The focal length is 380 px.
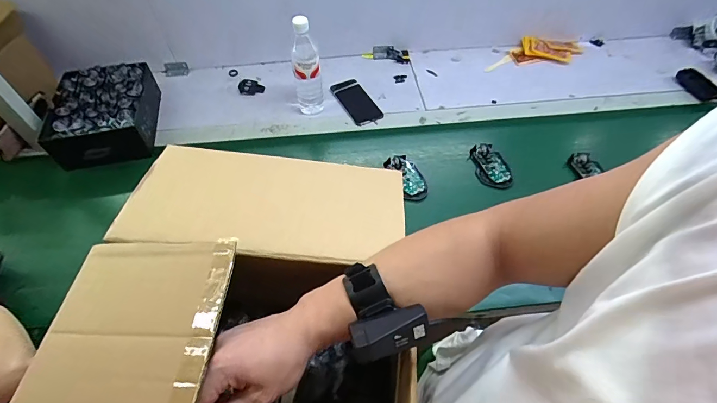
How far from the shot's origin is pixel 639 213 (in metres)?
0.23

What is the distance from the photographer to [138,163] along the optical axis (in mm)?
814

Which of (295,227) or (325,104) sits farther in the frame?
(325,104)

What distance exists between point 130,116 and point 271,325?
0.66m

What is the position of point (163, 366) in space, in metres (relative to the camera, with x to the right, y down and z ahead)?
(-0.168, 0.143, 0.326)

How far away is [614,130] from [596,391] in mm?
870

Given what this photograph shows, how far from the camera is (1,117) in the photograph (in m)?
0.76

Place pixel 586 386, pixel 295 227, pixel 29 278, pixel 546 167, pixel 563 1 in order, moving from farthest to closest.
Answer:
pixel 563 1 > pixel 546 167 > pixel 29 278 > pixel 295 227 > pixel 586 386

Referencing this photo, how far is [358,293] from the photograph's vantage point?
1.162 ft

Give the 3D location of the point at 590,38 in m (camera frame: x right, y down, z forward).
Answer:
(0.636, -0.446, 1.032)

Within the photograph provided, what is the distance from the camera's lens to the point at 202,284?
0.36m

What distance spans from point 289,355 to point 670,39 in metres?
1.29

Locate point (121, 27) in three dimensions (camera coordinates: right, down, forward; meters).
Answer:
(-0.581, -0.426, 0.925)

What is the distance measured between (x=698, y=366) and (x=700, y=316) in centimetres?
2.2

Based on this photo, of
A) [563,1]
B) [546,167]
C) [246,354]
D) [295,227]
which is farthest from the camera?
[563,1]

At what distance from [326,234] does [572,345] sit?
402 millimetres

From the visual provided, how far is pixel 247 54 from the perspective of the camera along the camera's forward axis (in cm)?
103.8

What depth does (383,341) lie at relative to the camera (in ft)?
1.04

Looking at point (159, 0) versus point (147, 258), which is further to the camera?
point (159, 0)

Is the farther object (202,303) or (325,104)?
(325,104)

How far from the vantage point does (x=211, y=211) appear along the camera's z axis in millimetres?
543

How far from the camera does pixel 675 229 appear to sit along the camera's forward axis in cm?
20.8

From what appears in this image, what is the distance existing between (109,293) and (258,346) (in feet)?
0.56
